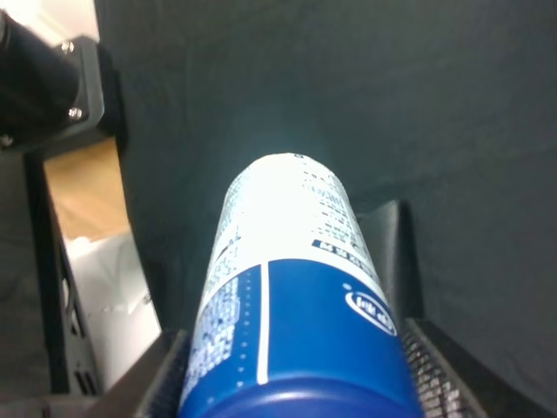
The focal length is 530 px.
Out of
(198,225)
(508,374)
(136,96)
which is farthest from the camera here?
(136,96)

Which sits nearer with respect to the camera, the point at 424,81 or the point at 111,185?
the point at 424,81

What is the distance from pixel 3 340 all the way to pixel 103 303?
82mm

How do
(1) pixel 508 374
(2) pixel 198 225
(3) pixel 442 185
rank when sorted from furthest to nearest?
(2) pixel 198 225 → (3) pixel 442 185 → (1) pixel 508 374

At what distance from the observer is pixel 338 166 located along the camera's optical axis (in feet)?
1.400

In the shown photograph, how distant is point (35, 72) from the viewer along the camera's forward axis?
39.3 centimetres

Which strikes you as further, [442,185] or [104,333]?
[104,333]

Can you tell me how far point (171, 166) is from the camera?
0.466m

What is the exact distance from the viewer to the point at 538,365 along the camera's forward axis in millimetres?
360

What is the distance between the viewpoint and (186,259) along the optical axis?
44.4 cm

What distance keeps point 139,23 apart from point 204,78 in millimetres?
96

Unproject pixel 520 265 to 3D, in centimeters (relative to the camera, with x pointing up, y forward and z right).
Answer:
(-3.9, 37.7, 16.9)

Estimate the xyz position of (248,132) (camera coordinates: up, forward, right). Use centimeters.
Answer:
(6.6, 45.4, -2.7)

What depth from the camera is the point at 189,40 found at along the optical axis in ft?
1.613

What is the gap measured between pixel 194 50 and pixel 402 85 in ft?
0.631

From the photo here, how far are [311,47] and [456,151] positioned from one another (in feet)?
0.498

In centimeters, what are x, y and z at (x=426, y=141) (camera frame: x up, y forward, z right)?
(5.3, 41.2, 11.3)

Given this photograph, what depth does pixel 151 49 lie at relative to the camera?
19.71 inches

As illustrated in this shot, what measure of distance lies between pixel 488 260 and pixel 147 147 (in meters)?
0.299

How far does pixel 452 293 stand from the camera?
0.385 metres

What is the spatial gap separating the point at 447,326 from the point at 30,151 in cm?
35.8

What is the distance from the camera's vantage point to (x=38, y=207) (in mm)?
441

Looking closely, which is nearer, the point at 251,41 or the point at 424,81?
the point at 424,81
